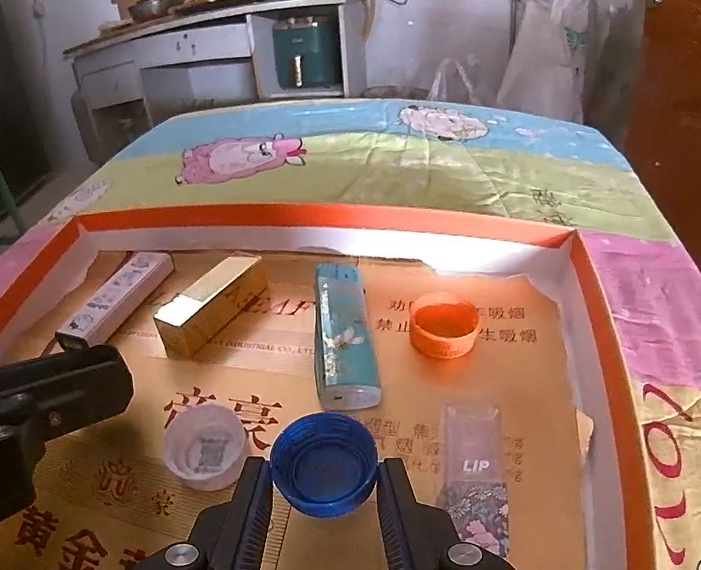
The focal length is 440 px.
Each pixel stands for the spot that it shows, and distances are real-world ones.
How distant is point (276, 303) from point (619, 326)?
176mm

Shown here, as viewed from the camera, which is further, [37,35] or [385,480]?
[37,35]

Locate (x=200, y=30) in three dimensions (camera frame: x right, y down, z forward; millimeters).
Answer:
(-518, -949, 1352)

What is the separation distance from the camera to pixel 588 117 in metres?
1.240

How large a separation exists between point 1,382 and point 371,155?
12.03 inches

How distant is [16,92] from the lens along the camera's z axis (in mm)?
1877

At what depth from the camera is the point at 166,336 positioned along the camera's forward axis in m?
0.183

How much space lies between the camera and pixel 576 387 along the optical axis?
16.1 centimetres

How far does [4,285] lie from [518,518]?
350mm

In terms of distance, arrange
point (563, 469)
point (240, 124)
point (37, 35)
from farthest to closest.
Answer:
point (37, 35) > point (240, 124) > point (563, 469)

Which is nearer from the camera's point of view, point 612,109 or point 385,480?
point 385,480

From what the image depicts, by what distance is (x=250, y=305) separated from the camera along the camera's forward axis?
214mm

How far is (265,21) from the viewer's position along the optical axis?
1390 millimetres

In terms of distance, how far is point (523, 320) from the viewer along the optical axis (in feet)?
0.634

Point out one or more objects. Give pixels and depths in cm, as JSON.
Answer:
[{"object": "white cap", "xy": [203, 450], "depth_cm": 13.9}, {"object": "blue cap", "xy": [324, 463], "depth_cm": 11.8}]

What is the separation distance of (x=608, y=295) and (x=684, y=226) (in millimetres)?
556

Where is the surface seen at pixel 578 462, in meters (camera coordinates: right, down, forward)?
(0.085, 0.061, 0.137)

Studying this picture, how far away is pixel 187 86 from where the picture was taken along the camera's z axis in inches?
70.22
